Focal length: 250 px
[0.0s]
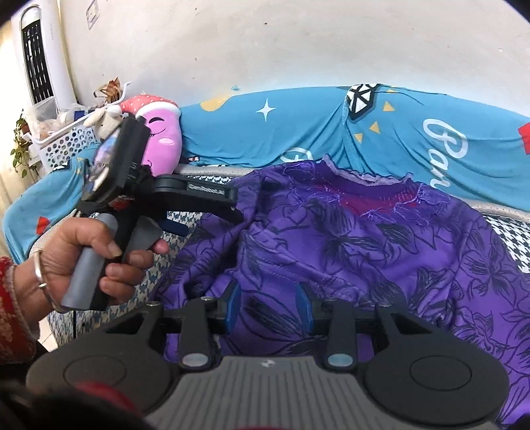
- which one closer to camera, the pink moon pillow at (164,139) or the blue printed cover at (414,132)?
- the blue printed cover
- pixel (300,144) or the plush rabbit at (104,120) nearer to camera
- pixel (300,144)
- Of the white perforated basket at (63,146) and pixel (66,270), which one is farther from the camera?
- the white perforated basket at (63,146)
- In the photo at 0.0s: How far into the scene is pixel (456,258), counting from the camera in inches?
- ~8.6 inches
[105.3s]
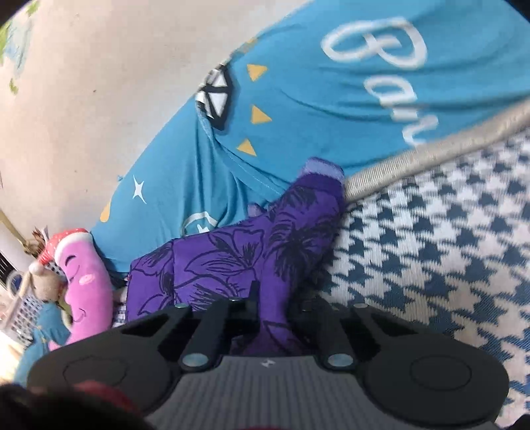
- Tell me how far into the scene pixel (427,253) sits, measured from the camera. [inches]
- ~4.8 inches
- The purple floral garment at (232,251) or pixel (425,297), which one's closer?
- pixel (425,297)
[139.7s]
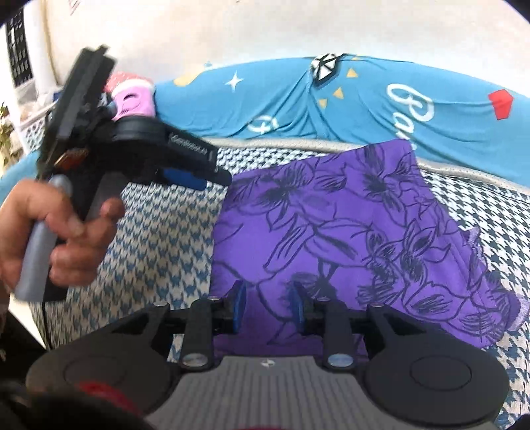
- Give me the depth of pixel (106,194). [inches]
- ~6.2 inches
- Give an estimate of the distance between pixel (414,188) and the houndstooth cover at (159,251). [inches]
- ~12.8 inches
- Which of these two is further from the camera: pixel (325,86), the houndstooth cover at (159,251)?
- pixel (325,86)
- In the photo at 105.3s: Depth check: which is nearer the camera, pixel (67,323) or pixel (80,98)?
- pixel (80,98)
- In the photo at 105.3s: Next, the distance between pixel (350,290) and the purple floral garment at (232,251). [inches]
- ~3.9 inches
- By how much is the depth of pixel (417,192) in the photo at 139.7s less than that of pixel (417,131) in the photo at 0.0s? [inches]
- 4.0 inches
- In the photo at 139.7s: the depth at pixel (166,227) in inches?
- ~13.5 inches
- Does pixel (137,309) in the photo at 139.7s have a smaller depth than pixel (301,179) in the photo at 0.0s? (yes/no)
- yes
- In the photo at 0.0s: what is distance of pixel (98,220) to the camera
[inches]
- ~6.6 inches
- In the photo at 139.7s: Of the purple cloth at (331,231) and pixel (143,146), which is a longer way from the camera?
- the purple cloth at (331,231)
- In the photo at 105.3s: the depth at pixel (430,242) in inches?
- ~4.9 inches
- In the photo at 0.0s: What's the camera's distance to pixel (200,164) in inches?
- ~25.0 inches
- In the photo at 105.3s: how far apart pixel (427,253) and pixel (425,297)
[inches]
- ~1.1 inches
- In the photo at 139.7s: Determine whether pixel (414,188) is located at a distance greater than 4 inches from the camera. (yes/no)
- yes
